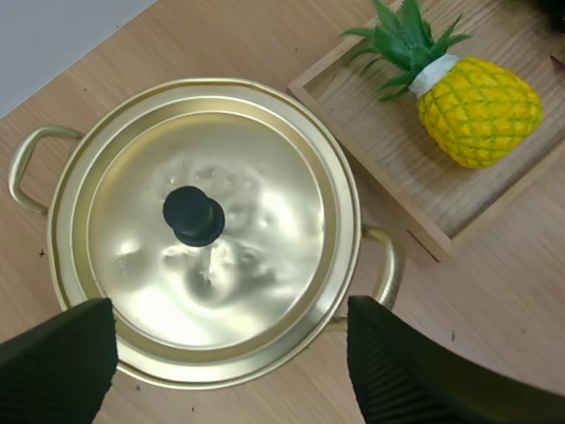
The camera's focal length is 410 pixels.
Q: Okay, how far behind the surface at (487, 422) does the black knob @ (194, 215) sit? In inches, please. Reply in plain English.
A: The black knob @ (194, 215) is farther by 5.6 in.
Q: Check whether the distance from the camera to the surface at (200, 200) is below 16 in. (yes/no)
A: Yes.
Q: camera to the surface at (421, 346) distance pls
In inches, please. Reply in plain English.
A: The surface at (421, 346) sits about 3.2 in away.
Q: In this picture, how far from the camera is the surface at (519, 162)? In inches, please. Reply in plain English.
A: 11.3 in from the camera.
